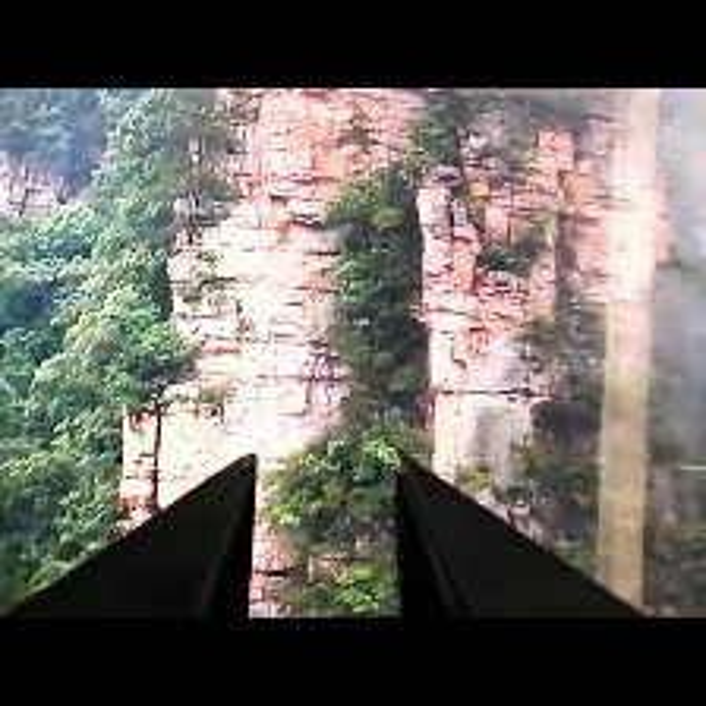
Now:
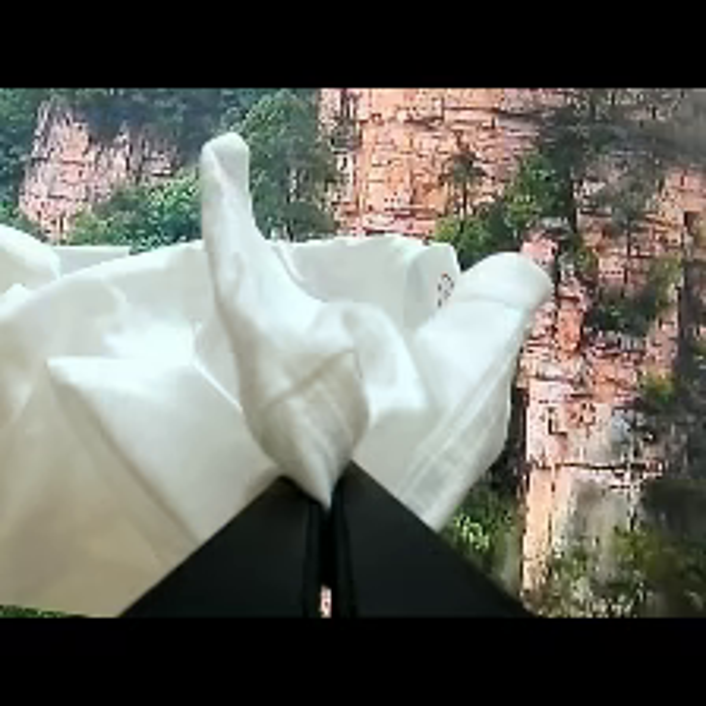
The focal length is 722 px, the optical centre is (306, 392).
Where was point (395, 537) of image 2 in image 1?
on the gripper
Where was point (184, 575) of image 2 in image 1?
on the gripper
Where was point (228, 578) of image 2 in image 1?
on the gripper
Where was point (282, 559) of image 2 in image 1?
on the gripper
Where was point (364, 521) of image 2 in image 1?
on the gripper
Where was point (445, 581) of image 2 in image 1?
on the gripper
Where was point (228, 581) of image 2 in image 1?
on the gripper
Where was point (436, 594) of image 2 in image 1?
on the gripper
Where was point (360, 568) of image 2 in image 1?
on the gripper
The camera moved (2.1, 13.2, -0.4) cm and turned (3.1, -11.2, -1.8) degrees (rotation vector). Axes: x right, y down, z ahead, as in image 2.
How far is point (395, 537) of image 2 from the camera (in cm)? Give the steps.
Same point in image 1: it moves with the camera, so can't triangulate
Depth by eye ~ 12.1 cm
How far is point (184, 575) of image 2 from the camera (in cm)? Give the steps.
Same point in image 1: it moves with the camera, so can't triangulate
Depth by eye ~ 10.8 cm
